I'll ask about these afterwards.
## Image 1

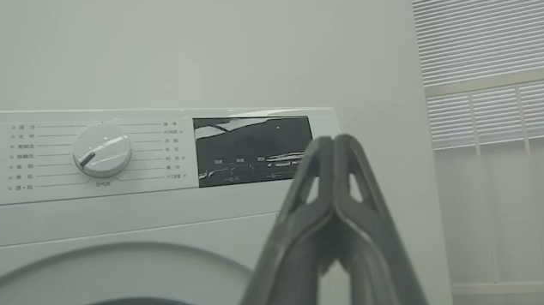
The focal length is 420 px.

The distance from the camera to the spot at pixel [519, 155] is 5 feet.
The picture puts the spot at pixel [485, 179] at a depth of 6 feet.
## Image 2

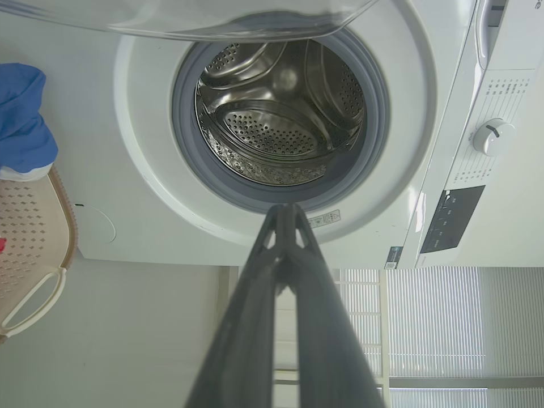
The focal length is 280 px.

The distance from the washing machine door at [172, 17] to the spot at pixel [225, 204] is 1 foot.
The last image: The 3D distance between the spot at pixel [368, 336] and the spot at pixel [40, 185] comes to 6 feet.
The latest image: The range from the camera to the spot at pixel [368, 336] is 6 feet.
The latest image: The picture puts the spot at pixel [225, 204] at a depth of 2 feet.
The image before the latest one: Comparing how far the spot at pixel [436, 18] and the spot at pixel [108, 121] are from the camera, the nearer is the spot at pixel [108, 121].
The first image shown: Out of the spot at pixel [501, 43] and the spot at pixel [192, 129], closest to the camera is the spot at pixel [192, 129].
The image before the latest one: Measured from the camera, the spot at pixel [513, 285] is 5 feet away.
